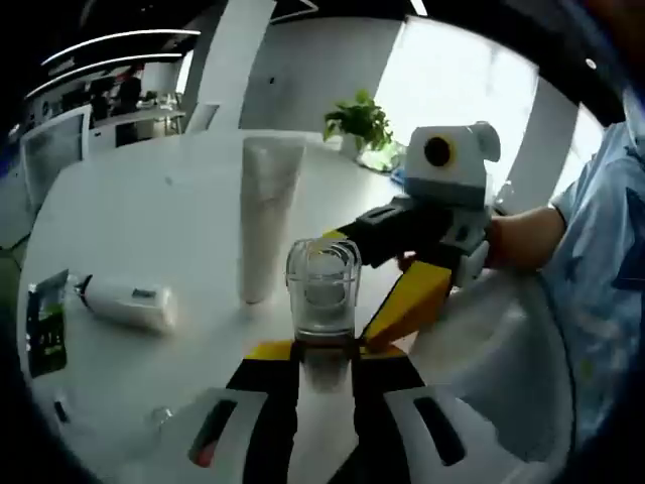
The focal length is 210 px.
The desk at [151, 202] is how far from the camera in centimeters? 32 centimeters
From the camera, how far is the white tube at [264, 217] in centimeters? 15 centimeters
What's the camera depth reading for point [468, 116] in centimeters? 164 centimeters
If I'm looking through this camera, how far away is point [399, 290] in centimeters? 9 centimeters
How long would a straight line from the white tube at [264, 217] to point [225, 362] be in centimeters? 15 centimeters
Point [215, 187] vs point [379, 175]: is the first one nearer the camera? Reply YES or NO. YES
